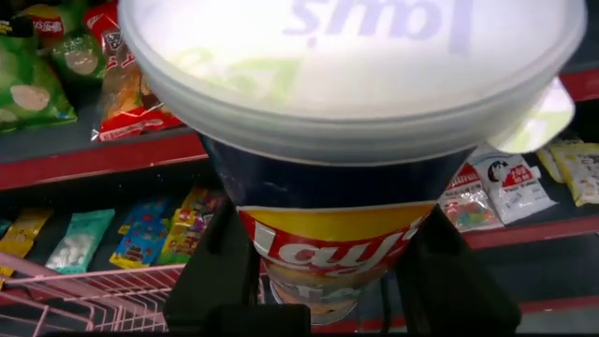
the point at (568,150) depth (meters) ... 0.787
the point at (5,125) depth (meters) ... 0.555
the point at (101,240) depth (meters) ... 0.869
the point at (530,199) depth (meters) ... 0.720
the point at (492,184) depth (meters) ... 0.745
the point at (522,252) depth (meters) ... 1.043
